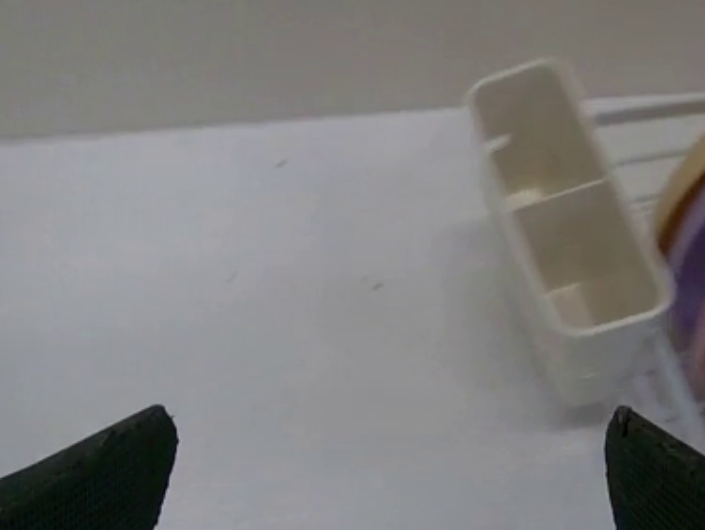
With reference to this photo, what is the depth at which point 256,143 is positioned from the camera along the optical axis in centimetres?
49.0

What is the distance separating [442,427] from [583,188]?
158 mm

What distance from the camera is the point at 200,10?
1.377 ft

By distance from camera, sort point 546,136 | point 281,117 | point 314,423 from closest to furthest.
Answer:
point 546,136 → point 314,423 → point 281,117

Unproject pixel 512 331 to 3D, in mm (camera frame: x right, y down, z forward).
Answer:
(93, 39, 420)

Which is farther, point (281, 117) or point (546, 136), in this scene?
point (281, 117)

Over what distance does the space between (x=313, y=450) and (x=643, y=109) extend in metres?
0.336

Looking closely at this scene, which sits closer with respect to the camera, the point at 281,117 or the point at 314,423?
the point at 314,423

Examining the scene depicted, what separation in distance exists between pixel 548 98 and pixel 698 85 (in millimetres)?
267

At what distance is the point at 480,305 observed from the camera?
430mm

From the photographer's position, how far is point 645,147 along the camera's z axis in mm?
501

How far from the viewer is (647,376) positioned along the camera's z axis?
1.334 ft

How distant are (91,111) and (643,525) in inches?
17.11

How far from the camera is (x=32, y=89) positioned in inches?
17.84

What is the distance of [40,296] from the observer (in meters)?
0.427

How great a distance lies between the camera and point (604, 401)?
1.307ft

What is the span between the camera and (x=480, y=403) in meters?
0.397

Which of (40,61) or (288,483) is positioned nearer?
(288,483)

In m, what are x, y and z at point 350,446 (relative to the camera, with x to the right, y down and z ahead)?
(-0.001, 0.096, 0.383)

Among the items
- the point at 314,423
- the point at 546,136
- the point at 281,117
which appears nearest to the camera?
the point at 546,136

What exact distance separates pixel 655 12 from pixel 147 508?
444mm

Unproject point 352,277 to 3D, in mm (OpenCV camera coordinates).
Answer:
(1, 8, 438)

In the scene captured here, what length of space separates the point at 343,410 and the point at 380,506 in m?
0.055
